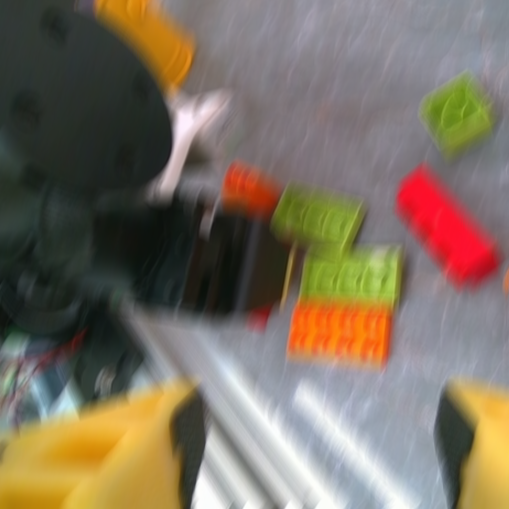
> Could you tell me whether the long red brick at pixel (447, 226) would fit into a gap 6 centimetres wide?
yes
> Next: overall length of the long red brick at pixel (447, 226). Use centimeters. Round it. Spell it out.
seven centimetres
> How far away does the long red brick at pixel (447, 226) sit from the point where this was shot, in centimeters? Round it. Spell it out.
twenty-two centimetres
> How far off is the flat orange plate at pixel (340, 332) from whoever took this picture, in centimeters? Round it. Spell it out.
twenty-five centimetres
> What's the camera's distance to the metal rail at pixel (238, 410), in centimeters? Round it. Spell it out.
twenty-eight centimetres
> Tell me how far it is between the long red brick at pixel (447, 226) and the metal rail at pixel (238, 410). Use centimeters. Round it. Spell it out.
eighteen centimetres
